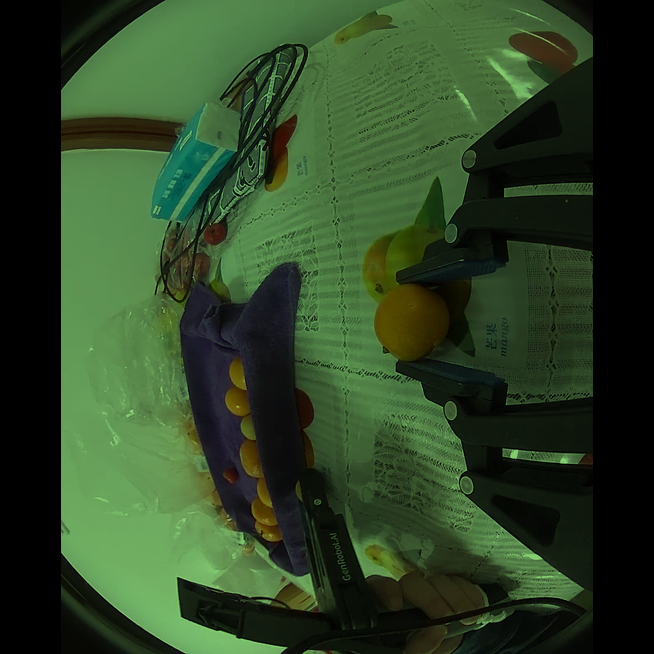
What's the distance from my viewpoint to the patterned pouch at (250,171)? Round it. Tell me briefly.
Depth: 18 cm.
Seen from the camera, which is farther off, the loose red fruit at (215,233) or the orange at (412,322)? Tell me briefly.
I think the loose red fruit.
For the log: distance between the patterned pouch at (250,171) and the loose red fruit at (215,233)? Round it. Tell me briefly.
Straight line: 10 cm.
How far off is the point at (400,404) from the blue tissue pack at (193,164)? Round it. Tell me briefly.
Best guess: 30 cm.
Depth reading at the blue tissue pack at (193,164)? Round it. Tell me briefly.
It's roughly 20 cm from the lens.
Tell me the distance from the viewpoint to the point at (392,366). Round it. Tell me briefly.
Roughly 14 cm.
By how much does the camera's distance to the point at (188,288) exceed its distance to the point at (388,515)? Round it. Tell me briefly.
I'd say 14 cm.
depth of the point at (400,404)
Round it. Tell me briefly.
It's roughly 14 cm from the lens.
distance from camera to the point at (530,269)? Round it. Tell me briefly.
8 cm.
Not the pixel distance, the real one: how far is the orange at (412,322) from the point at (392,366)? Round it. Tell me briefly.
approx 5 cm
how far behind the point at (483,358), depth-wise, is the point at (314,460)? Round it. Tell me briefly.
9 cm more distance.
